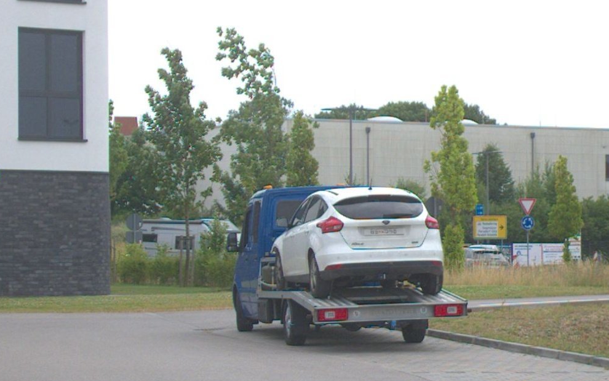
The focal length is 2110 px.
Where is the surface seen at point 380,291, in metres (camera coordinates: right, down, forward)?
(1.04, 1.36, 28.72)

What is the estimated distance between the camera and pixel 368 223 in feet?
90.8

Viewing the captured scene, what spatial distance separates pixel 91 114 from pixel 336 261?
22556mm

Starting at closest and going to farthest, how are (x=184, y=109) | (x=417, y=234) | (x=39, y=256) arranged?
(x=417, y=234)
(x=39, y=256)
(x=184, y=109)

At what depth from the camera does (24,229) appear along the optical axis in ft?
158

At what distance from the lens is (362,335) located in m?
27.5

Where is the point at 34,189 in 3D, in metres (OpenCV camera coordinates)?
(-6.16, -0.02, 48.28)

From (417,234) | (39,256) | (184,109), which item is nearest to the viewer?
(417,234)

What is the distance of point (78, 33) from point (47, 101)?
1.76 m

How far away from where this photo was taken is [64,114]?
49.1 metres

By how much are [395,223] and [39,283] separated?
863 inches

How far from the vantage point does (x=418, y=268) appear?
91.0 feet

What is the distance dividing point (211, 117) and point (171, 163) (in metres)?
1.71

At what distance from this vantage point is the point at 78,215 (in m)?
48.9

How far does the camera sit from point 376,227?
27.7 metres

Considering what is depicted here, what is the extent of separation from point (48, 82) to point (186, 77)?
10.9m

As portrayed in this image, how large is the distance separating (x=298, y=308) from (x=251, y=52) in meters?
23.3

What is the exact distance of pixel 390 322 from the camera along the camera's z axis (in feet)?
90.4

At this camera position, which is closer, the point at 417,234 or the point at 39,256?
the point at 417,234

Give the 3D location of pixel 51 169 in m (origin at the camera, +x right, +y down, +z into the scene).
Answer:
(-5.80, -0.48, 48.57)

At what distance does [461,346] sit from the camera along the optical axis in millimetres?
28436

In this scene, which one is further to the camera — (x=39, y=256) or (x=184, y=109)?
(x=184, y=109)

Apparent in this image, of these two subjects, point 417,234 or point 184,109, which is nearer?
point 417,234
